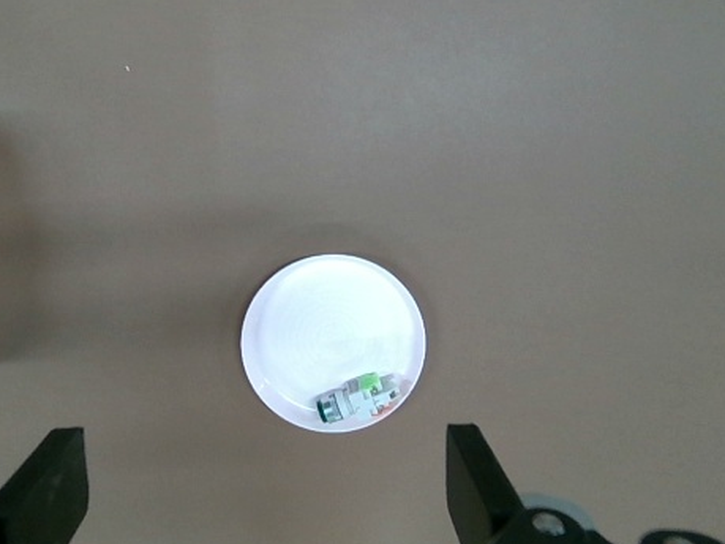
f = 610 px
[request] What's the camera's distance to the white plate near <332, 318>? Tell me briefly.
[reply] The white plate near <332, 318> lies at roughly 61.6 centimeters from the camera.
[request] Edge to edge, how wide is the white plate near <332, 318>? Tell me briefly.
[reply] To fit around the white plate near <332, 318>, the fingers should spread 18.3 centimeters.
